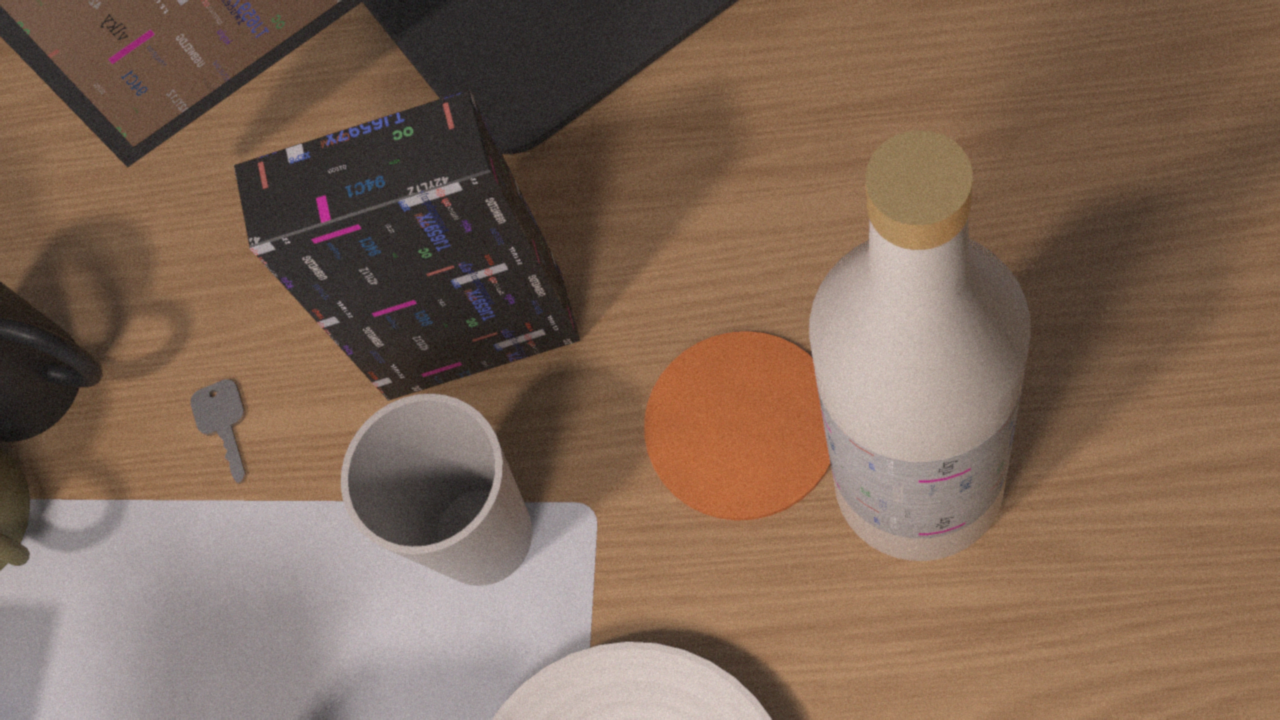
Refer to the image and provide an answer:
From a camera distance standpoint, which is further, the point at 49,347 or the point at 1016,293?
the point at 49,347

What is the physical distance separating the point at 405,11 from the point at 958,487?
41.1cm

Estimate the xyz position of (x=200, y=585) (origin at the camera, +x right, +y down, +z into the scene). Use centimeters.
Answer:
(-20.8, 10.7, 78.0)

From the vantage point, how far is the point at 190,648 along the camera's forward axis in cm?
76.9

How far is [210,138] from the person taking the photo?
86.8 centimetres

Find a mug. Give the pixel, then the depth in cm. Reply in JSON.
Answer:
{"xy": [35, 372], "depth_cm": 78.9}

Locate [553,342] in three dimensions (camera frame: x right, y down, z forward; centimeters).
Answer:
(-4.1, -0.8, 78.6)

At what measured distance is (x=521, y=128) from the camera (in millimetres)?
829

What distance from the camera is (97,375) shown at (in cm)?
77.8

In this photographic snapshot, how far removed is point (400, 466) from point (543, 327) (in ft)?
0.325

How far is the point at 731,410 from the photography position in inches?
30.11

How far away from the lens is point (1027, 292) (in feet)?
2.515

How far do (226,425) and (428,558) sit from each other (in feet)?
0.594

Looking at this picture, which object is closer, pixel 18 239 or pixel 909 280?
pixel 909 280

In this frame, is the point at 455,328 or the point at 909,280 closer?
the point at 909,280

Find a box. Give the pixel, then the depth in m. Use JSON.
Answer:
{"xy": [409, 246], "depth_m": 0.664}

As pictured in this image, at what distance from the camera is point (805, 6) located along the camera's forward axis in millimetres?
839

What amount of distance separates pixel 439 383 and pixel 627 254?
11.1cm

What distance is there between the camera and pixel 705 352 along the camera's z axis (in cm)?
77.7
